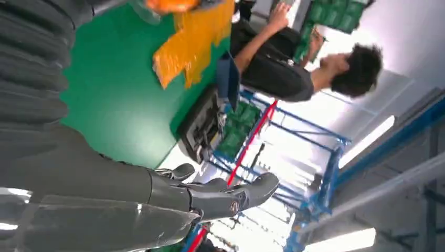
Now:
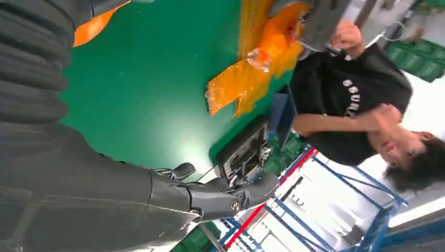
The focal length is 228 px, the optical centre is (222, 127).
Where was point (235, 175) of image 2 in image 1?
[200, 145]
